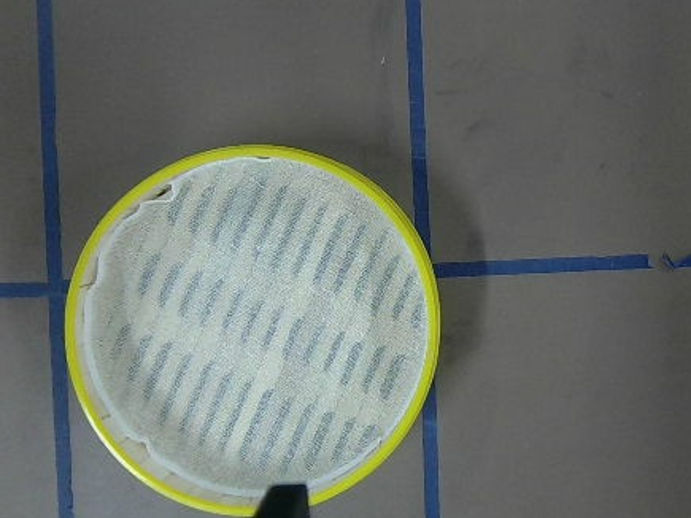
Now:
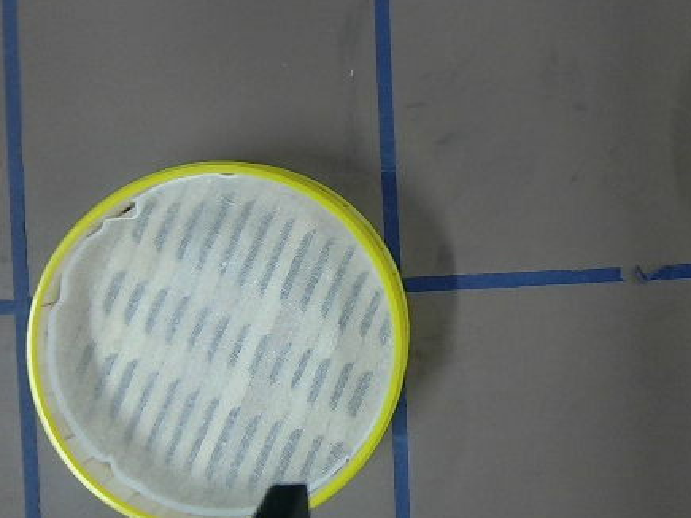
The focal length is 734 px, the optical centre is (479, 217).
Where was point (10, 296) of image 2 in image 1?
[44, 279]
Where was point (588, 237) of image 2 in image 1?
[616, 224]
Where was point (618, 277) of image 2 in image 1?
[646, 264]
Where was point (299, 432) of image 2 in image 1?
[332, 415]
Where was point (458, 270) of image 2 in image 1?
[487, 256]
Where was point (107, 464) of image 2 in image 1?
[142, 445]
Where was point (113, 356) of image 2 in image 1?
[148, 338]
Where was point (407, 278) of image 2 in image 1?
[437, 264]
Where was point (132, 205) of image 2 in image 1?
[168, 188]
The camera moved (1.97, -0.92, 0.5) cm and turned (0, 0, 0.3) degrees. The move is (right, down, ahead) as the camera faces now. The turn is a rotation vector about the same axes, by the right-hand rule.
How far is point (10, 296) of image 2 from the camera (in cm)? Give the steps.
Same point in image 1: (44, 279)
Lens distortion: small
Corrected for the turn = (44, 279) rotated by (0, 0, -0.3) degrees = (44, 281)
Disparity in x = 44 − 10 = 34 px
Pixels from centre = 44 − 479 = -435 px
Depth = (focal length × move right − pixels from centre × move ahead) / disparity = (734 × 1.97 − (-435) × 0.5) / 34 = (1445.98 − (-217.5)) / 34 = 1663.48 / 34 = 48.9 cm
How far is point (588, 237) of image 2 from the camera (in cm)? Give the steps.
Same point in image 1: (616, 224)
Lens distortion: small
Corrected for the turn = (616, 224) rotated by (0, 0, -0.3) degrees = (616, 223)
Disparity in x = 616 − 588 = 28 px
Pixels from centre = 616 − 479 = 137 px
Depth = (focal length × move right − pixels from centre × move ahead) / disparity = (734 × 1.97 − 137 × 0.5) / 28 = (1445.98 − 68.5) / 28 = 1377.48 / 28 = 49.2 cm
